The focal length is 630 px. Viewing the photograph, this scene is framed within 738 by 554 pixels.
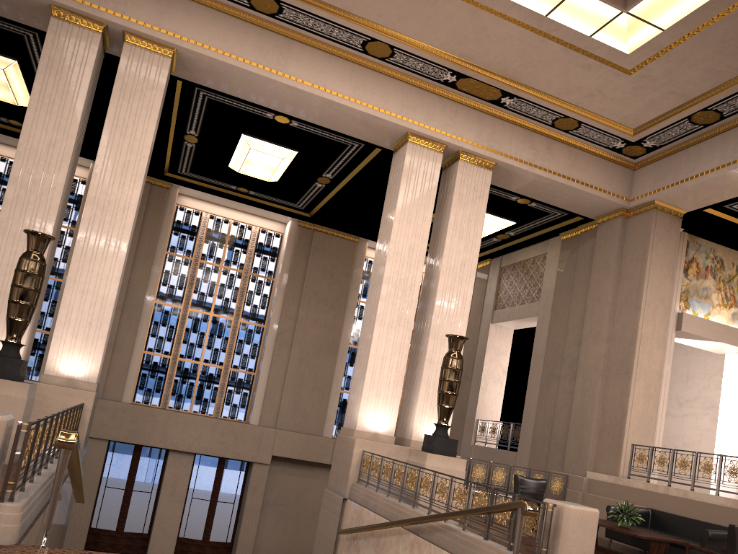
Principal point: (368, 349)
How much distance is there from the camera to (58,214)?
9227 mm

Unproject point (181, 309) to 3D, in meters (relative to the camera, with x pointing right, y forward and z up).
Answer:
(-4.96, 16.78, 1.08)

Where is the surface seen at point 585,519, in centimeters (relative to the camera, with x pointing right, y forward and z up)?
(194, 568, -151)

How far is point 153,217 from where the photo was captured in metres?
16.1

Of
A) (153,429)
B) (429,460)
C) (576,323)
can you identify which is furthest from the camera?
(153,429)

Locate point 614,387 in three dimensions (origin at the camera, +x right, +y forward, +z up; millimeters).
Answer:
(4676, 12100, -719)

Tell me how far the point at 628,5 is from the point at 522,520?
7189 mm

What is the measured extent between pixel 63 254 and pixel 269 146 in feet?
21.4

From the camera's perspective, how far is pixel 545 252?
50.5 feet

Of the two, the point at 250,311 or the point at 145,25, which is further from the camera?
the point at 250,311

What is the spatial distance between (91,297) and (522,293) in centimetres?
1041

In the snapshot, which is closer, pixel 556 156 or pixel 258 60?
pixel 258 60

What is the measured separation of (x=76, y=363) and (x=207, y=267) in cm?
829

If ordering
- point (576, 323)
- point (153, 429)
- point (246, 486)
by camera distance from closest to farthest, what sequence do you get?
1. point (576, 323)
2. point (153, 429)
3. point (246, 486)

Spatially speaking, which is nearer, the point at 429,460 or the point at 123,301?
the point at 429,460

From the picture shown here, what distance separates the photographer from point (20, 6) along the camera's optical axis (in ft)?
31.0

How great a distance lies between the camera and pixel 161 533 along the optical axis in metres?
15.6

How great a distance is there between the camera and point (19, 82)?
39.8 feet

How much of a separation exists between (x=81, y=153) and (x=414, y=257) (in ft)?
30.7

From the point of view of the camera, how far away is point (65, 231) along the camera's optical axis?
15.9m

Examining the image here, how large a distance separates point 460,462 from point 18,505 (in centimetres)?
640

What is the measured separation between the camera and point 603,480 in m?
11.5

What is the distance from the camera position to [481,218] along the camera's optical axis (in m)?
11.6
